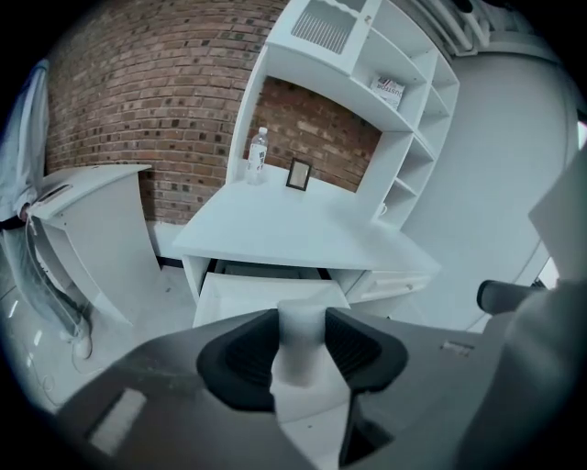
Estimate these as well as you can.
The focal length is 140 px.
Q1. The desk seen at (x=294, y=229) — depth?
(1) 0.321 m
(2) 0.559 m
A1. 1

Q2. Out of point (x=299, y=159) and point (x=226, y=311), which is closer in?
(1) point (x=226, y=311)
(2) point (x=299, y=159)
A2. 1

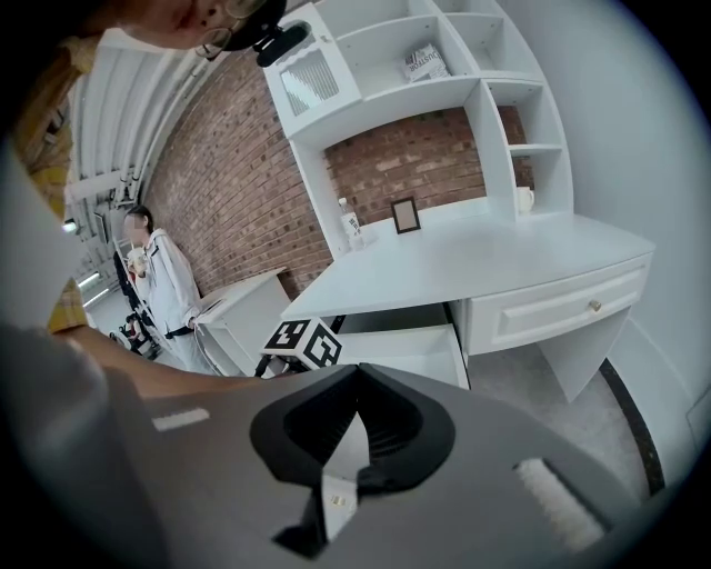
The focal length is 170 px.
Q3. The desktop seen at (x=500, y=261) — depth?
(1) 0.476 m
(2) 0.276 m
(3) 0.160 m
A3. 2

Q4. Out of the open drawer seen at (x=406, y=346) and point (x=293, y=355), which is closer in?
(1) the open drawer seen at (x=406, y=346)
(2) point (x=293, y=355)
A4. 2

